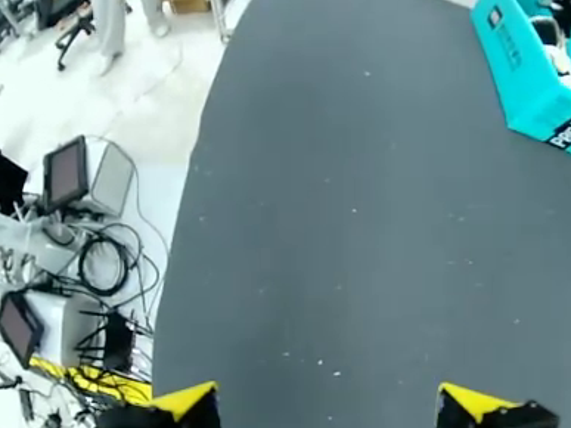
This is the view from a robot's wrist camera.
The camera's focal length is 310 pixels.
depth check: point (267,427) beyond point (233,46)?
No.

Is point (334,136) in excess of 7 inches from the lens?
Yes.

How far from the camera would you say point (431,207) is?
About 14.3 inches.

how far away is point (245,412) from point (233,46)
About 21.0 inches.

